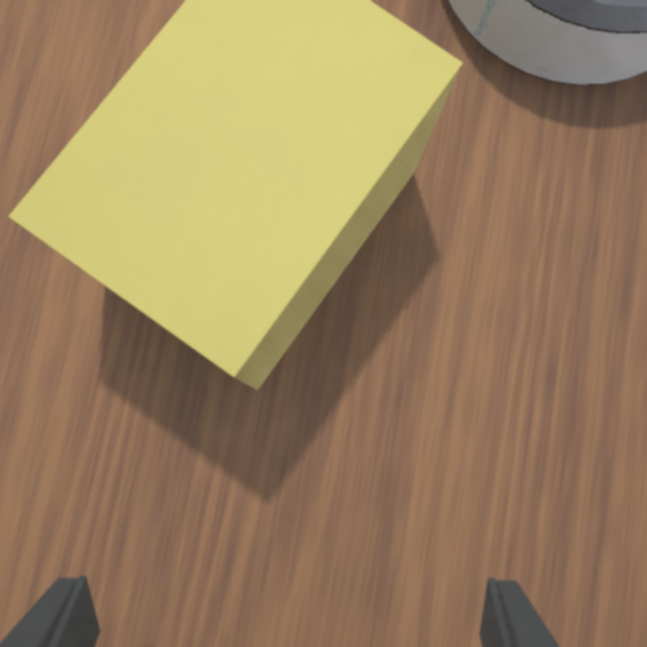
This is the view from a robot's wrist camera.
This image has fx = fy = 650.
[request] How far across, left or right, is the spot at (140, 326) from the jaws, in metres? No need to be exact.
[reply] 0.05 m to the left
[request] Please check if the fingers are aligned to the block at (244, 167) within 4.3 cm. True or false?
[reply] false
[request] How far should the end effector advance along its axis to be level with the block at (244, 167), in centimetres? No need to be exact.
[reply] 4 cm
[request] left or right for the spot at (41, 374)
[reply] left
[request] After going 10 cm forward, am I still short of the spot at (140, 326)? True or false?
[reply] false
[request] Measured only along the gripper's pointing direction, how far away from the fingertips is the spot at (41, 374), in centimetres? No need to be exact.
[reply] 7 cm
